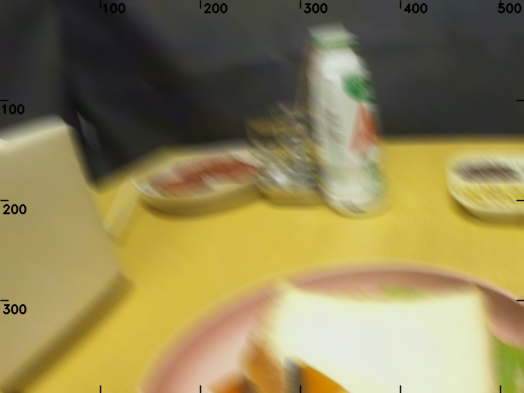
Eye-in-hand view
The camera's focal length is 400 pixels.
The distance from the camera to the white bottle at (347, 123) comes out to 35.4 centimeters.
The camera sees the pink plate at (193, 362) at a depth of 19.4 centimeters.
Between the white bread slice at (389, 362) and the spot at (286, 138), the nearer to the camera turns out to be the white bread slice at (389, 362).
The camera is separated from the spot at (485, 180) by 35.6 centimeters.
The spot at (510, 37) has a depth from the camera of 50.6 centimeters.
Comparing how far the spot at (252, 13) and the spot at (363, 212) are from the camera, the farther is the spot at (252, 13).
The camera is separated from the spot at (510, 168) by 38.1 centimeters.
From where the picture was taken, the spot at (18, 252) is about 22.0 centimeters away.
